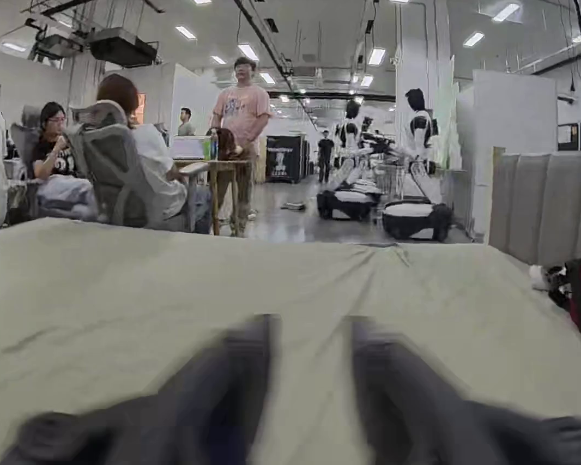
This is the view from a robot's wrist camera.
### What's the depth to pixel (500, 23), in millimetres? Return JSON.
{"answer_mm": 4689}

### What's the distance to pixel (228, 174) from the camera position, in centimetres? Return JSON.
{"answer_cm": 240.2}

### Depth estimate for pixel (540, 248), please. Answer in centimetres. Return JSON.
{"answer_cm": 70.9}

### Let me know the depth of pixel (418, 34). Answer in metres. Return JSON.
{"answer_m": 4.862}

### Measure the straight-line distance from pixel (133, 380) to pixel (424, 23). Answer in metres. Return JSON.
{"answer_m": 6.776}

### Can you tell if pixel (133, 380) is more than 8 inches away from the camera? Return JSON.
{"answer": true}

